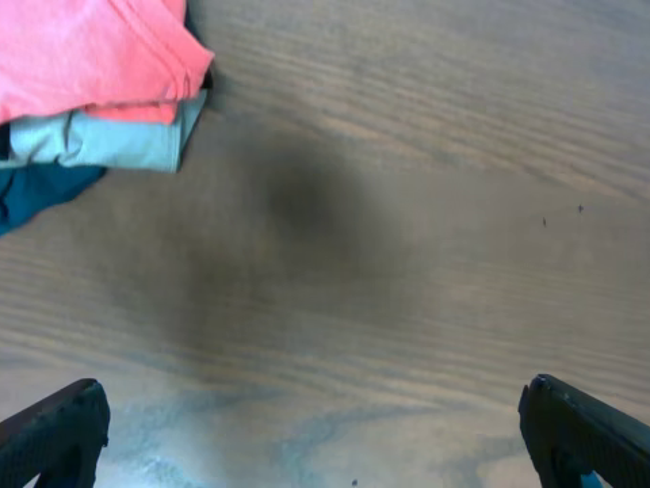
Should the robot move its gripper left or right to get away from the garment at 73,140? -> Right
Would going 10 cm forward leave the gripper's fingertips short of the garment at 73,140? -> Yes
